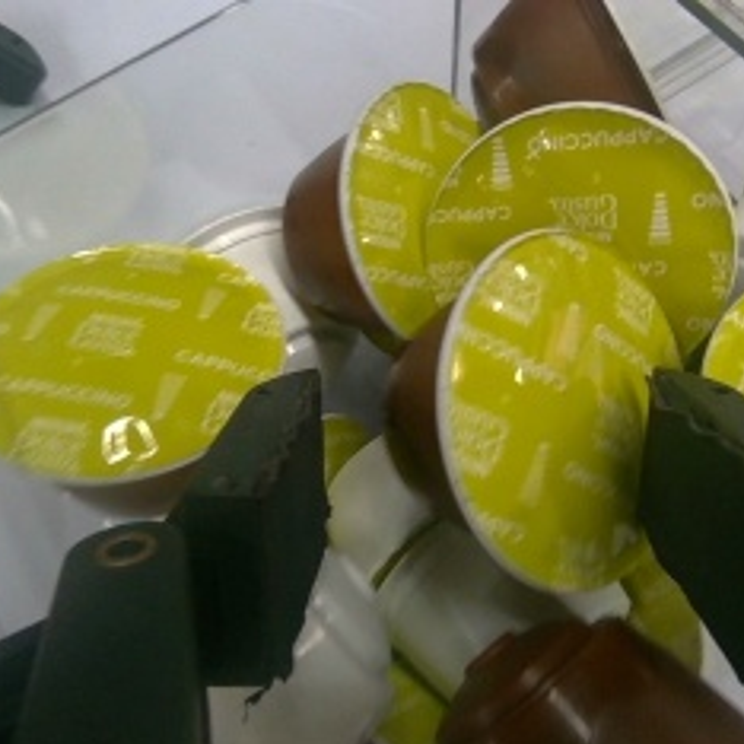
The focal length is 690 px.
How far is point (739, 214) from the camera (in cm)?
14.1
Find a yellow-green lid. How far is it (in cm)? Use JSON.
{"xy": [116, 354], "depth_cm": 11.2}
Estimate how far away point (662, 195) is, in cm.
11.1
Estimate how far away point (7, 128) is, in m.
0.229
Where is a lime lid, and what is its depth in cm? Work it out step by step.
Position in the image: (558, 338)
Edges: (523, 578), (579, 239)
Apparent size = √((579 - 523)² + (578 - 239)²) = 344 px
Physical size ≈ 4.6 cm
Distance = focal length × physical size / apparent size = 690 × 4.6 / 344 = 9.2 cm
